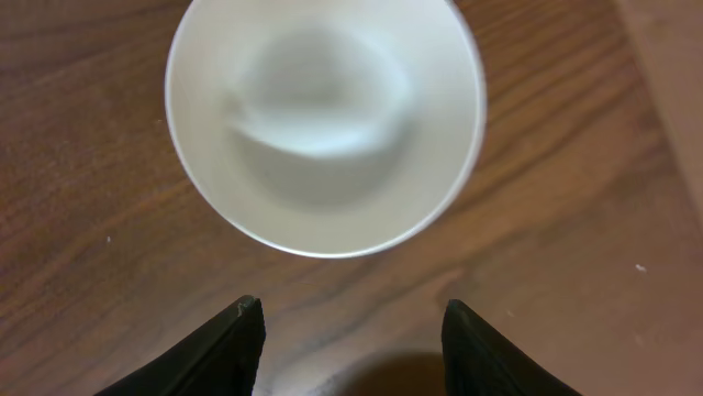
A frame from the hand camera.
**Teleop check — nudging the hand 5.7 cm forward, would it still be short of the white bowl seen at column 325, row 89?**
Yes

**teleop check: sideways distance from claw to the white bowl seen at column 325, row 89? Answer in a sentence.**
In the left-right direction, the white bowl seen at column 325, row 89 is displaced from the claw by 0.012 m left.

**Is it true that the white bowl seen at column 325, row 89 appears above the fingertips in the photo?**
Yes.

